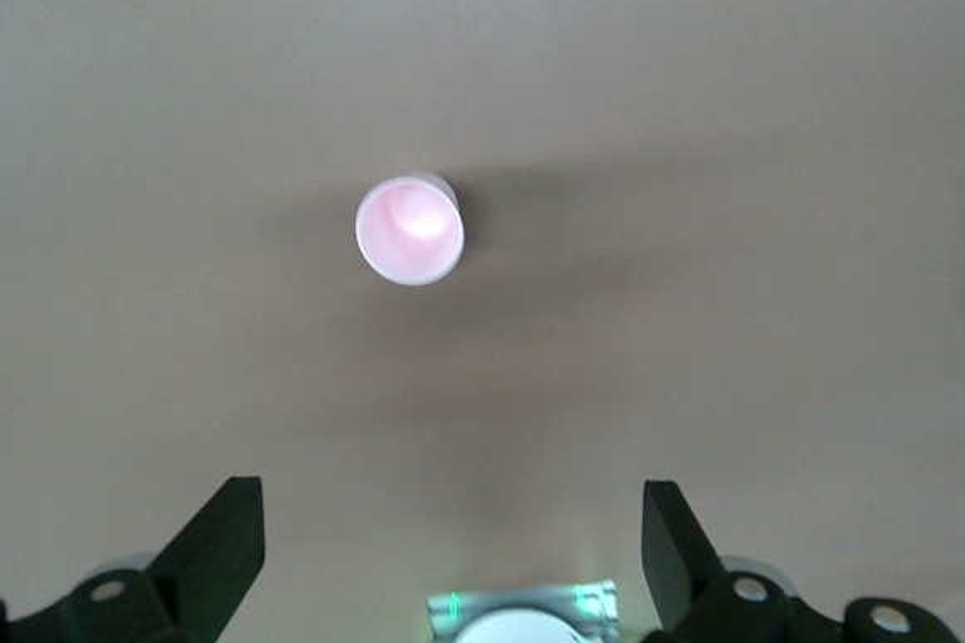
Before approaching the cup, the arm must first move 6.1 centimeters to the left and 4.9 centimeters up.
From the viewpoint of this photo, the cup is 53.3 centimeters away.
